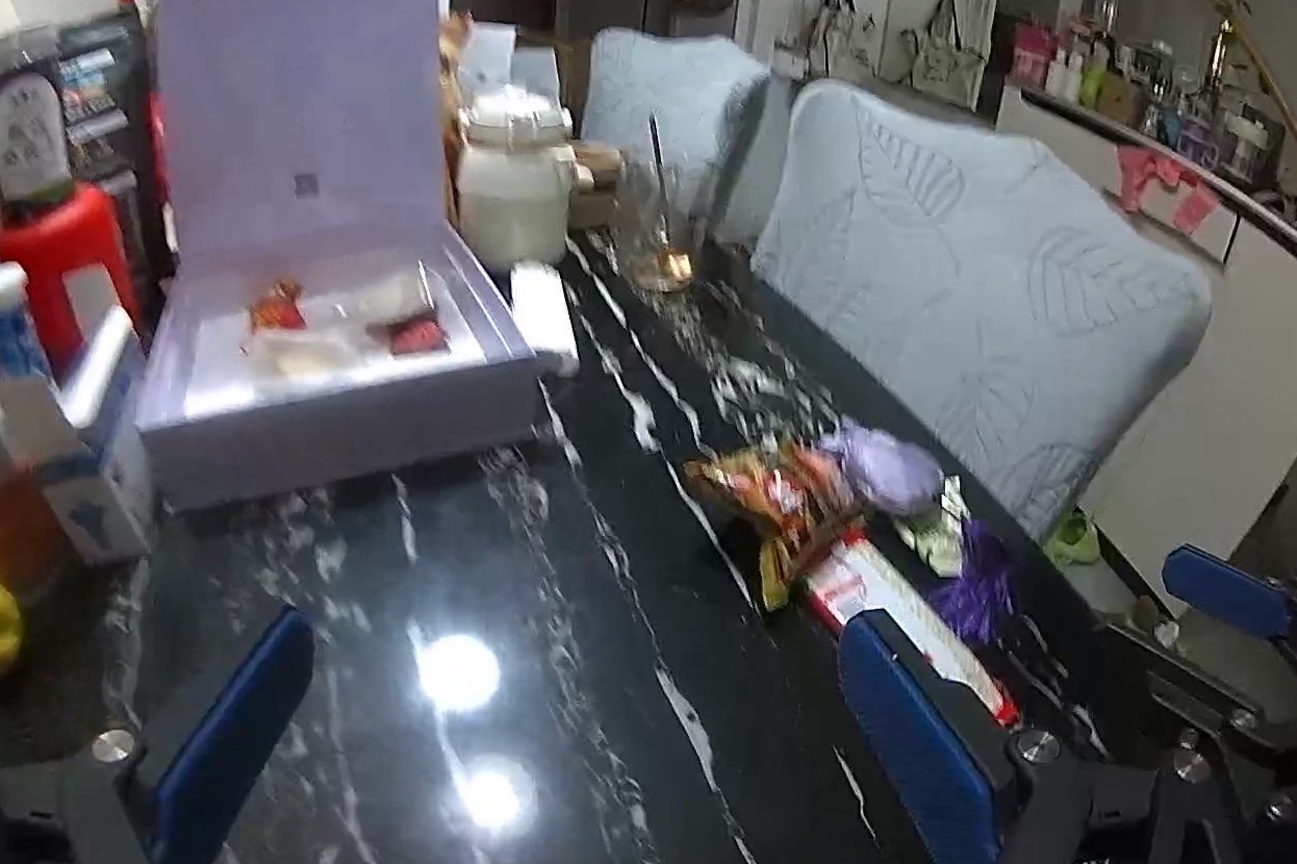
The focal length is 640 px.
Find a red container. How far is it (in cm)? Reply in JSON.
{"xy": [72, 253], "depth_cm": 27.8}
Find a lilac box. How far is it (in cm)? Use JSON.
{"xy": [298, 65], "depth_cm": 39.2}
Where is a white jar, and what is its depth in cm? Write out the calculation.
Location: (517, 169)
Opposite edges: (458, 178), (575, 178)
Size in the image = 575 - 458 = 117 px
Real size ~ 9.5 cm
Depth = focal length * real size / size in the image = 640 * 9.5 / 117 = 52.0 cm
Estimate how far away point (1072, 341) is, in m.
0.350
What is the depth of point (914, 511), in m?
0.303
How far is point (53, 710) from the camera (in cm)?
19.8
